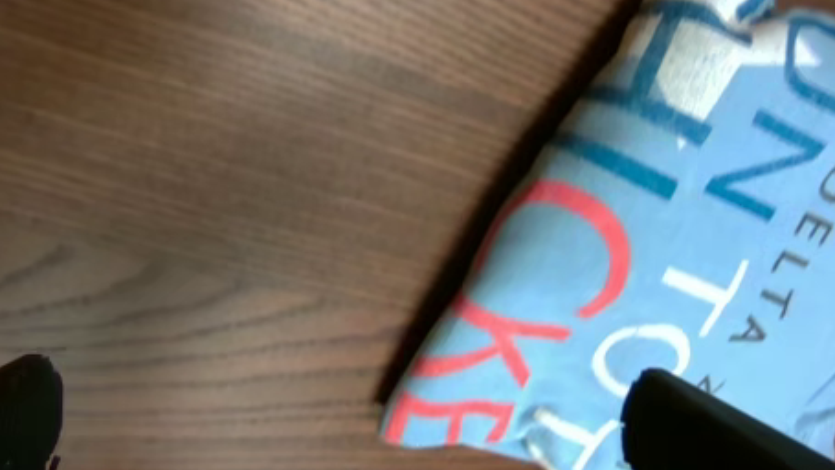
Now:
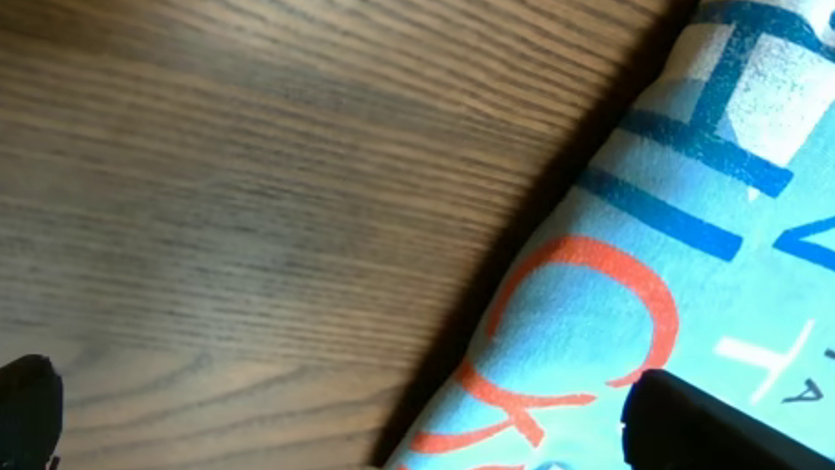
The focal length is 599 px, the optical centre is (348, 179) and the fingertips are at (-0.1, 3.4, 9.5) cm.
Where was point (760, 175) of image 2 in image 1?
[685, 128]
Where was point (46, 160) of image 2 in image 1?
[137, 102]
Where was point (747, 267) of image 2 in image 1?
[684, 206]
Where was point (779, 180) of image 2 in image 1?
[700, 132]
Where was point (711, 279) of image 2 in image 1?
[655, 216]
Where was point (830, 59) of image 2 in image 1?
[732, 38]
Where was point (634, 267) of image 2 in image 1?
[591, 203]
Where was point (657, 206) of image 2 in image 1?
[607, 152]
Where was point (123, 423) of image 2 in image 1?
[173, 336]
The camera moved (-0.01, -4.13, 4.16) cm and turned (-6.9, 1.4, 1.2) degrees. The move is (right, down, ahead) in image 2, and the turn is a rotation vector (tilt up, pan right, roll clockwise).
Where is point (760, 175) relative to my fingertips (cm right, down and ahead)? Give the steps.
In image 1: (685, 128)
Lens distortion: small
Corrected for the turn = (685, 128) rotated by (6.9, -1.4, -1.2) degrees = (670, 48)
Parallax in y = 48 - 175 = -127 px
Pixels from centre = 48 - 179 = -131 px
Depth = (focal length × move down - pixels from centre × move ahead) / parallax = (599 × (-4.13) - (-131) × 4.16) / (-127) = (-2473.87 - (-544.96)) / (-127) = -1928.91 / (-127) = 15.2 cm
Right of the camera = (x - centre x) × depth / focal length = (760 - 348) × 15.2 / 599 = 10.5 cm
Down from the camera = (y - centre y) × depth / focal length = (175 - 179) × 15.2 / 599 = -0.1 cm
Offset = (right, down, depth) - fingertips = (10.5, -0.1, 15.2) - (-0.1, 3.4, 9.5) = (10.6, -3.5, 5.7) cm
Between the fingers? no
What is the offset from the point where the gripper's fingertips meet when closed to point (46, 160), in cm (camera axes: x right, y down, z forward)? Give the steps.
In image 1: (137, 102)
Lens distortion: small
Corrected for the turn = (137, 102) rotated by (6.9, -1.4, -1.2) degrees = (113, 31)
Parallax in y = 31 - 160 = -129 px
Pixels from centre = 31 - 179 = -148 px
Depth = (focal length × move down - pixels from centre × move ahead) / parallax = (599 × (-4.13) - (-148) × 4.16) / (-129) = (-2473.87 - (-615.68)) / (-129) = -1858.19 / (-129) = 14.4 cm
Right of the camera = (x - centre x) × depth / focal length = (46 - 348) × 14.4 / 599 = -7.3 cm
Down from the camera = (y - centre y) × depth / focal length = (160 - 179) × 14.4 / 599 = -0.5 cm
Offset = (right, down, depth) - fingertips = (-7.3, -0.5, 14.4) - (-0.1, 3.4, 9.5) = (-7.2, -3.9, 4.9) cm
Between the fingers? no
